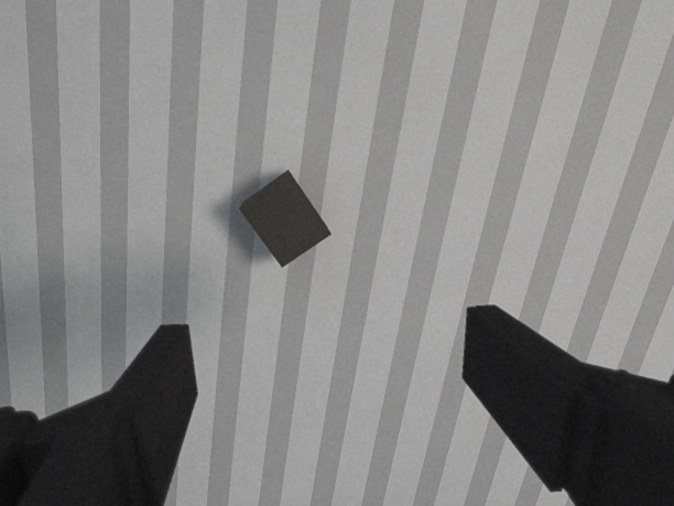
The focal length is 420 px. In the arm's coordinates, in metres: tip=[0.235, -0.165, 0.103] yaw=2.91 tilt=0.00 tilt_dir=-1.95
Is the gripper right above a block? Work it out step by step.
Block: at (284, 218)
Where the gripper would land: (302, 245)
Error right in the image ~ -0.008 m
Error up in the image ~ 0.019 m
Image right, in the arm's axes = (cos(yaw), sin(yaw)) = (cos(2.91), sin(2.91)) = (-0.973, 0.230)
Image up, in the arm's axes = (-sin(yaw), cos(yaw)) = (-0.230, -0.973)
Move = error right * image right + error up * image up = -0.008 * (-0.973, 0.230) + 0.019 * (-0.230, -0.973) = (0.003, -0.020) m
New position = tip + move = (0.235, -0.165) + (0.003, -0.020) = (0.238, -0.185) m
Distance to move = sqrt(0.003**2 + (-0.020)**2) = 0.02022 m
Lined up (within 0.02 m)? 0.02022 >= 0.02, so no
